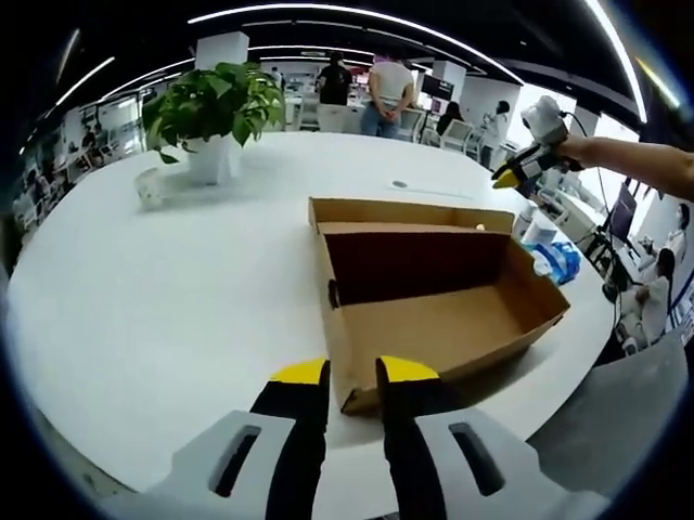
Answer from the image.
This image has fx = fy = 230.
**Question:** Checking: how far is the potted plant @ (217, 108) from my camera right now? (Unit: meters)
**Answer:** 0.315 m

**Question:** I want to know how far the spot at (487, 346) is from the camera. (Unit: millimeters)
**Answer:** 246 mm

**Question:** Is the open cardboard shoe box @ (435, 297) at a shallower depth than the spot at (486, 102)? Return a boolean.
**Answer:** true

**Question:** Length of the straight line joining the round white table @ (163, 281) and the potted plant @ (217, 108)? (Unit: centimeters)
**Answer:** 33.1 cm

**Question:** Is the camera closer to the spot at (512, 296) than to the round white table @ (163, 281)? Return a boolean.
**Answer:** false

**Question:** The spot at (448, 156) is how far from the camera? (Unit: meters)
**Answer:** 0.988 m

